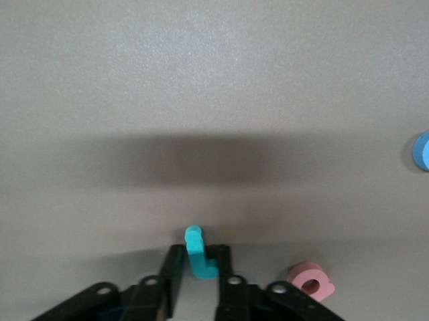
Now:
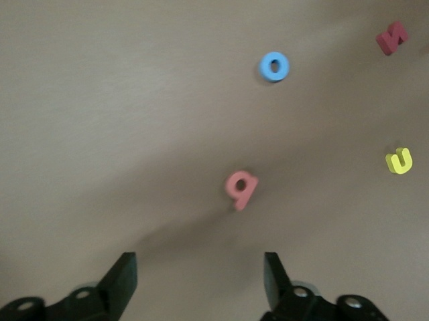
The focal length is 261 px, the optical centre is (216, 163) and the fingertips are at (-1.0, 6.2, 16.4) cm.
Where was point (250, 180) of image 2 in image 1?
[324, 285]
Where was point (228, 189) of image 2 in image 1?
[294, 283]
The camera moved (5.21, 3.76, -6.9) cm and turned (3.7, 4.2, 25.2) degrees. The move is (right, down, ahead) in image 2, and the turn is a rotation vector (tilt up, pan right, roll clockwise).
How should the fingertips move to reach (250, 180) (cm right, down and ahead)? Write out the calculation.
Same point in image 1: (324, 285)
Lens distortion: small
Without the rotation = (324, 285) rotated by (-3.7, -4.2, -25.2) degrees = (350, 247)
Shift in x = 350 − 250 = 100 px
Pixels from centre = 350 − 216 = 134 px
Depth = (focal length × move right − pixels from centre × move ahead) ÷ shift = (261 × 5.21 − 134 × (-6.9)) ÷ 100 = (1359.81 − (-924.6)) ÷ 100 = 2284.41 ÷ 100 = 22.8 cm
Right of the camera = (x − centre x) × depth ÷ focal length = (250 − 216) × 22.8 ÷ 261 = 3.0 cm
Down from the camera = (y − centre y) × depth ÷ focal length = (180 − 163) × 22.8 ÷ 261 = 1.5 cm
Offset = (right, down, depth) − fingertips = (3.0, 1.5, 22.8) − (-1.0, 6.2, 16.4) = (4.0, -4.7, 6.4) cm
Would closing now pinch that exact spot? no
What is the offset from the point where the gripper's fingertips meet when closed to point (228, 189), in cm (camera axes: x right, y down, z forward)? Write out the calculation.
Same point in image 1: (294, 283)
Lens distortion: small
Without the rotation = (294, 283) rotated by (-3.7, -4.2, -25.2) degrees = (323, 259)
Shift in x = 323 − 228 = 95 px
Pixels from centre = 323 − 216 = 107 px
Depth = (focal length × move right − pixels from centre × move ahead) ÷ shift = (261 × 5.21 − 107 × (-6.9)) ÷ 95 = (1359.81 − (-738.3)) ÷ 95 = 2098.11 ÷ 95 = 22.1 cm
Right of the camera = (x − centre x) × depth ÷ focal length = (228 − 216) × 22.1 ÷ 261 = 1.0 cm
Down from the camera = (y − centre y) × depth ÷ focal length = (189 − 163) × 22.1 ÷ 261 = 2.2 cm
Offset = (right, down, depth) − fingertips = (1.0, 2.2, 22.1) − (-1.0, 6.2, 16.4) = (2.0, -4.0, 5.7) cm
Would closing now pinch that exact spot? no
